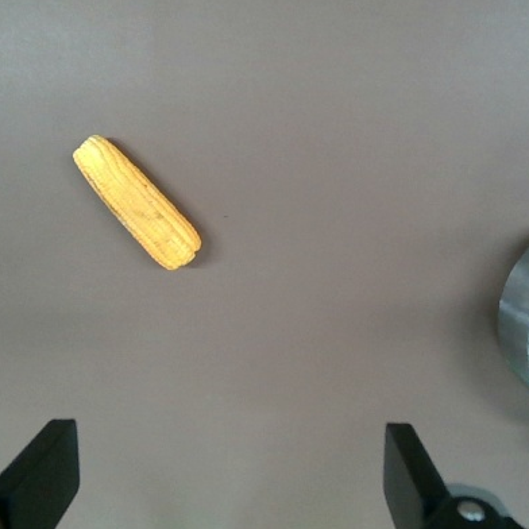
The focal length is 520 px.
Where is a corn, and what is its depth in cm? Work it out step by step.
Position in the image: (139, 205)
Endpoints: (82, 143), (190, 261)
Size in pixels = √((190 - 82)² + (261 - 143)²) = 160 px
Actual size ≈ 15.3 cm
Distance = focal length × actual size / size in pixels = 520 × 15.3 / 160 = 49.7 cm
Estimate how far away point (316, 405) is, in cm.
59.8
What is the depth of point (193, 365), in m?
0.590
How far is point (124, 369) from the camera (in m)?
0.593
